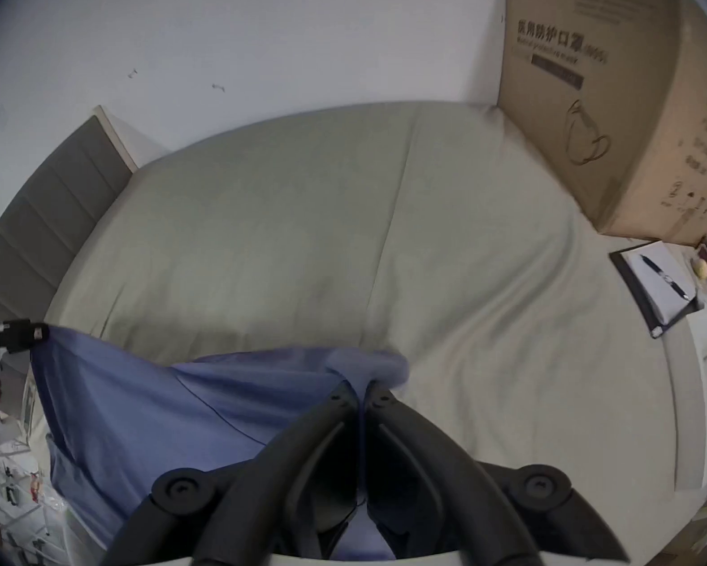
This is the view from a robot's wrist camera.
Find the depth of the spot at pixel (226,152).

61.6 centimeters.

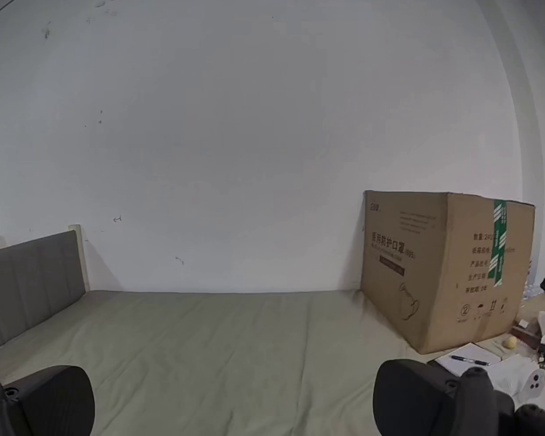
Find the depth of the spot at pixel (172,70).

108.8 centimeters.

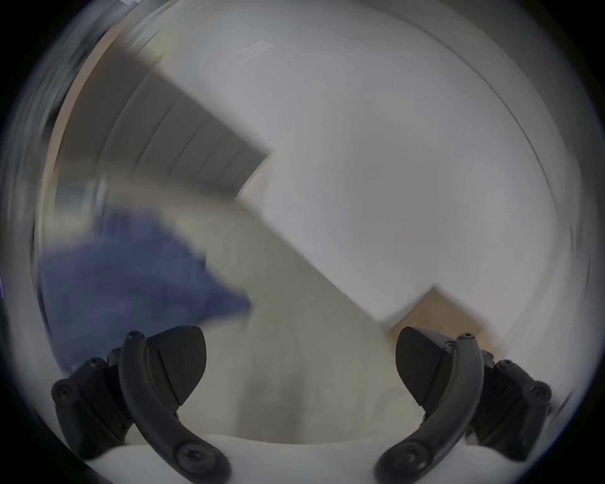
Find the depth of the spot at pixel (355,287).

115.3 centimeters.

